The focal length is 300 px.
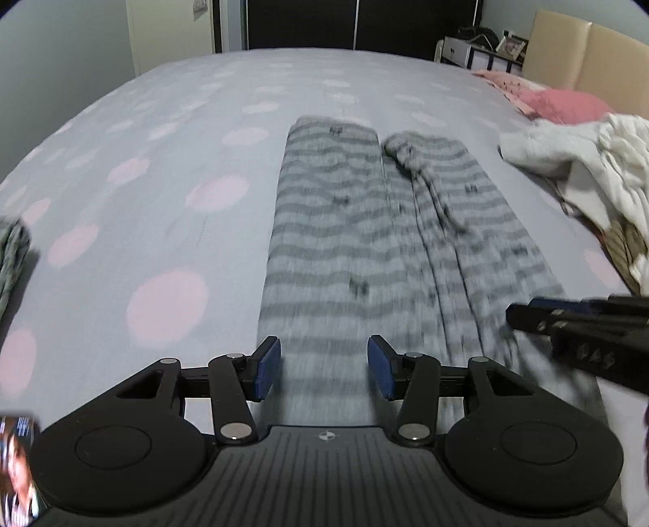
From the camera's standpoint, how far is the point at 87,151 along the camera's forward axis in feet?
1.367

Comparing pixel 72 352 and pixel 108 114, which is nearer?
pixel 72 352

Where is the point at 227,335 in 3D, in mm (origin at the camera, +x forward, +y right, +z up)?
(200, -69, -46)

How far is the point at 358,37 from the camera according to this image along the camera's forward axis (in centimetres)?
168.4

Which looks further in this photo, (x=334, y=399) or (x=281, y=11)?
(x=281, y=11)

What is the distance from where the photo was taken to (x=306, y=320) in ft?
0.653

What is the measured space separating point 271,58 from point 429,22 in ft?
4.964

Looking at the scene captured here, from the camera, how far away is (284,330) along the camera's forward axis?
19.2 centimetres

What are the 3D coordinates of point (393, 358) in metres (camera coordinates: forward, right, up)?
(0.108, 0.025, -0.034)

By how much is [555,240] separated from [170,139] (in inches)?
22.92

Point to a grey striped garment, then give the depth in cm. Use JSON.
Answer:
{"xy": [345, 227], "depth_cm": 26.5}

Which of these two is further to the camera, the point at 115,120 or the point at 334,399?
the point at 115,120

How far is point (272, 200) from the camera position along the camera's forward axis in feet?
1.001

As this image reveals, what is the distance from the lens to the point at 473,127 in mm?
527

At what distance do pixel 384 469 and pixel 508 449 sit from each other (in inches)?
1.06

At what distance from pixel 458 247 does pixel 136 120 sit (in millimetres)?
651

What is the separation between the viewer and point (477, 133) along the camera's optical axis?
1.656 feet

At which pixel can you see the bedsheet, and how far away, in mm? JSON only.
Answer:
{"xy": [162, 162], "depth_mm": 363}

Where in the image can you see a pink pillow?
(568,103)

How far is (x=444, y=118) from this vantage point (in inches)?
21.22
